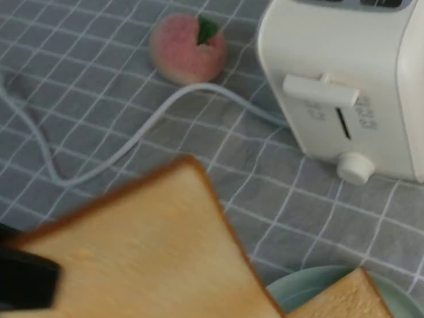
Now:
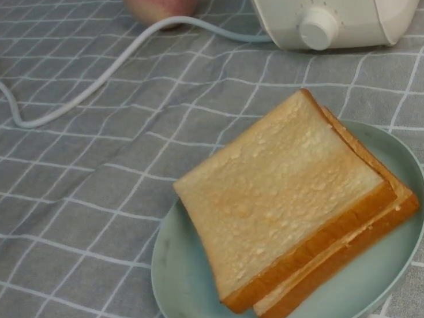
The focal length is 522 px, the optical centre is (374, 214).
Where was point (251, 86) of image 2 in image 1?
[285, 189]
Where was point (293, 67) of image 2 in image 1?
[327, 180]
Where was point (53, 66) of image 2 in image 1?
[80, 103]
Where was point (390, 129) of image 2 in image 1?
[415, 278]
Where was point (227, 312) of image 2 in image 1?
out of view
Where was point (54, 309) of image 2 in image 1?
out of view
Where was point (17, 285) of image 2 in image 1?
out of view
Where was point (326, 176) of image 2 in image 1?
out of view
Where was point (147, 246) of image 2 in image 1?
out of view
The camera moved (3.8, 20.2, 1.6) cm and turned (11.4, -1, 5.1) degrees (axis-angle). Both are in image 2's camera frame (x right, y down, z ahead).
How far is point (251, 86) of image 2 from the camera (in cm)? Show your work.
Same point in image 1: (285, 189)
Lens distortion: small
With the camera's turn undone = (285, 189) rotated by (-11.4, 1, -5.1) degrees = (296, 301)
Shift in y = 301 - 86 = 215 px
Pixels from centre = 301 - 214 = 87 px
Depth = (focal length × move down - pixels from centre × move ahead) / shift = (522 × 20.2 - 87 × 1.6) / 215 = (10544.4 - 139.2) / 215 = 10405.2 / 215 = 48.4 cm
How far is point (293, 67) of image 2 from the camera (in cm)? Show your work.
Same point in image 1: (327, 180)
Lens distortion: small
With the camera's turn undone = (327, 180) rotated by (-11.4, 1, -5.1) degrees = (338, 288)
Shift in y = 288 - 67 = 221 px
Pixels from centre = 288 - 214 = 74 px
Depth = (focal length × move down - pixels from centre × move ahead) / shift = (522 × 20.2 - 74 × 1.6) / 221 = (10544.4 - 118.4) / 221 = 10426 / 221 = 47.2 cm
